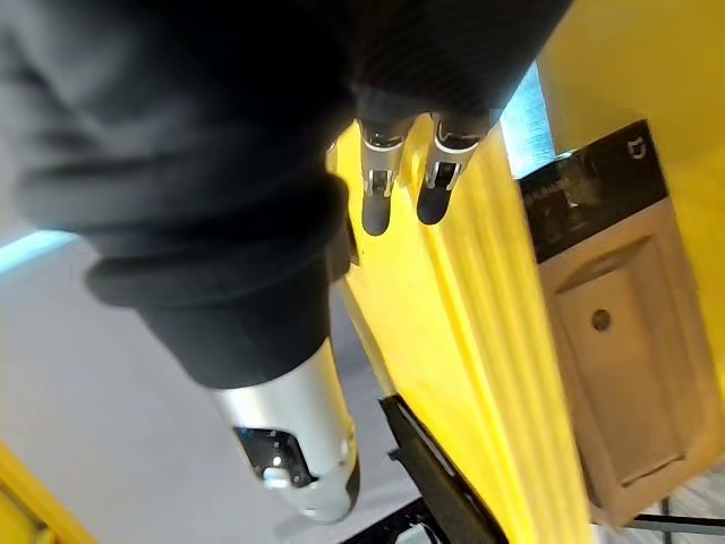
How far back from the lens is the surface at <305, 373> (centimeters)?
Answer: About 8.5 centimeters from the camera.
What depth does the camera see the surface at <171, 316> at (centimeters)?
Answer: That's 6.6 centimeters.
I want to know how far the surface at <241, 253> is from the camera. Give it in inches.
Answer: Estimated at 2.3 inches.
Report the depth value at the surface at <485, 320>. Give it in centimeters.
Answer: It's about 20.0 centimeters away.
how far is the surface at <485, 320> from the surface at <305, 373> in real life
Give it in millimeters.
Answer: 145 millimeters
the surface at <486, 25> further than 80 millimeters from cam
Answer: no
